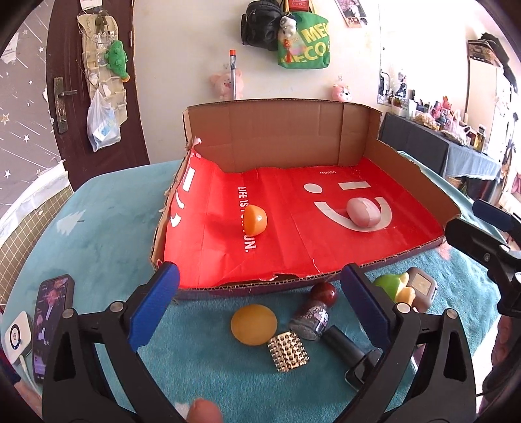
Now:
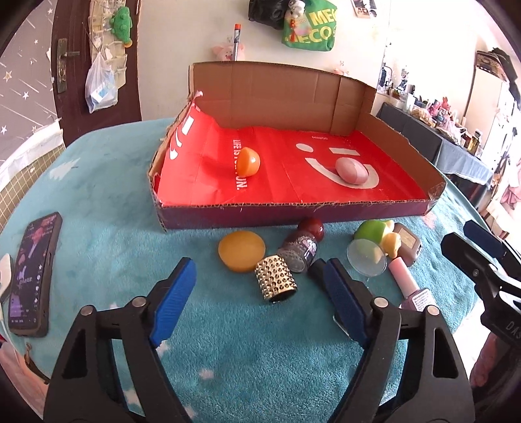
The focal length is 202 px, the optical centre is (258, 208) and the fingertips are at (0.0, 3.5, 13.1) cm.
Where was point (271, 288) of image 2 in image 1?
[284, 364]
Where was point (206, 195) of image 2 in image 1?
[215, 263]
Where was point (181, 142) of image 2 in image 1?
[183, 202]
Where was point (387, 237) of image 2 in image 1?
[401, 293]
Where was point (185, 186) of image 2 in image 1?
[191, 257]
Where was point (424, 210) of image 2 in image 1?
[440, 242]
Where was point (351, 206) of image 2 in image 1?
[364, 268]
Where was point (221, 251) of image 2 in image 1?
[233, 327]
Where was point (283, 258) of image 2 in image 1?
[295, 332]
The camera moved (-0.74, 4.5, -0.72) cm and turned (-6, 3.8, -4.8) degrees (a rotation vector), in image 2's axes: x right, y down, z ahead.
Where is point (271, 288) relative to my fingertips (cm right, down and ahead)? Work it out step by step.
Match in image 1: (284, 364)
Lens distortion: too large to triangulate
Depth by eye ≈ 13.0 cm
Right of the camera ≈ 0.9 cm
Down from the camera ≈ 5.5 cm
From the fingertips = (right, down, depth) − fingertips = (0.9, 5.5, 13.0) − (0.0, 3.5, 13.1) = (0.9, 2.0, -0.1) cm
Is that point where the fingertips would close? no
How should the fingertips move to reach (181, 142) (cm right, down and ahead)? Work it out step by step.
Match in image 1: (183, 202)
Lens distortion: too large to triangulate
Depth by eye ≈ 24.0 cm
Right of the camera ≈ -10.1 cm
Down from the camera ≈ -8.6 cm
From the fingertips = (right, down, depth) − fingertips = (-10.1, -8.6, 24.0) − (0.0, 3.5, 13.1) = (-10.1, -12.1, 10.9) cm
Is that point where the fingertips would close? no
